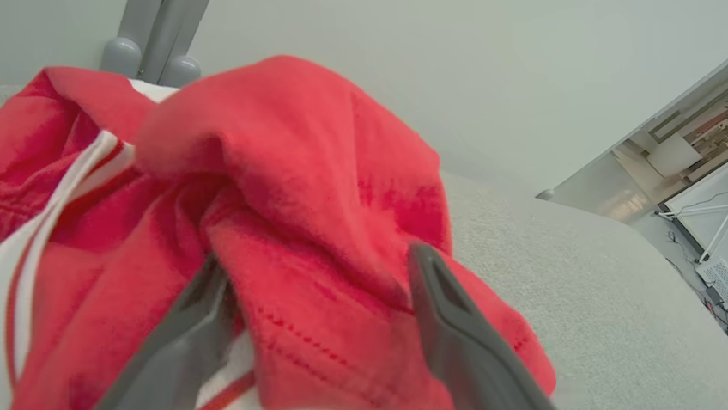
Which would the camera see as farther away: the seat at (x=627, y=333) or the clothing at (x=310, y=169)?

That's the seat.

What's farther from the viewpoint: the spot at pixel (x=676, y=309) or the spot at pixel (x=501, y=375)?

The spot at pixel (x=676, y=309) is the more distant one.

In this picture, how far from the camera is the spot at pixel (x=27, y=195)?

That's 0.138m.

Measured from the camera, is the spot at pixel (x=55, y=103) farther than the spot at pixel (x=415, y=304)? Reply YES or NO.

YES

please estimate depth for the spot at pixel (x=11, y=16)

That's 0.387m.

From this vantage point, how far off is the spot at pixel (x=666, y=186)?

3.947m, roughly.

